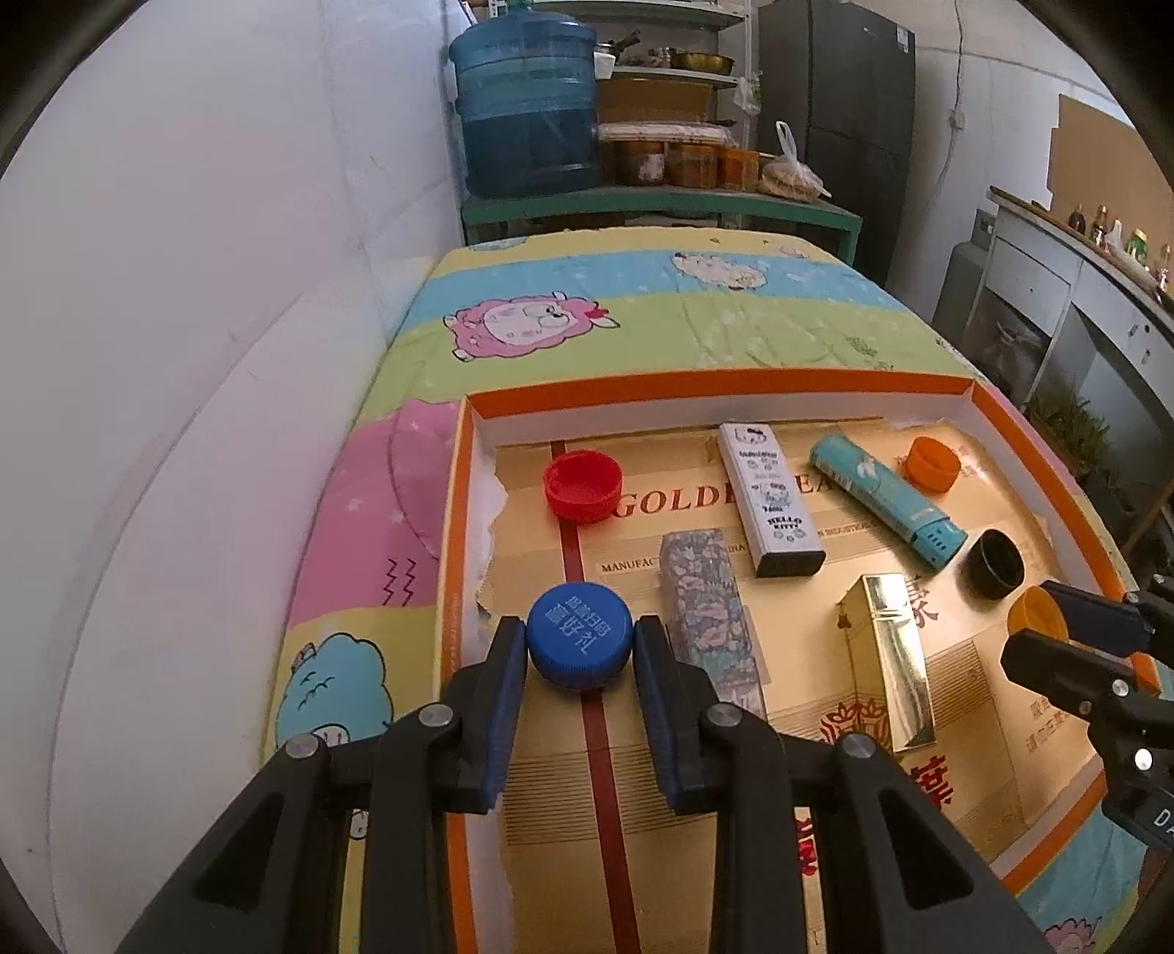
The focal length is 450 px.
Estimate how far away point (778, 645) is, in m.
0.13
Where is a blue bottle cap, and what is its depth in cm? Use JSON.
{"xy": [580, 633], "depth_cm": 11.7}
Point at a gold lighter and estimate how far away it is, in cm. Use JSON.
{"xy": [886, 661], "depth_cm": 10.7}
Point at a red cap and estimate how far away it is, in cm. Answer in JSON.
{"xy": [582, 485], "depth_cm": 17.9}
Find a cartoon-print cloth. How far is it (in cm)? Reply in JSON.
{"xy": [661, 309], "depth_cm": 30.7}
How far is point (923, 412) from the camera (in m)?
0.21
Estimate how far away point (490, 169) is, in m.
0.63
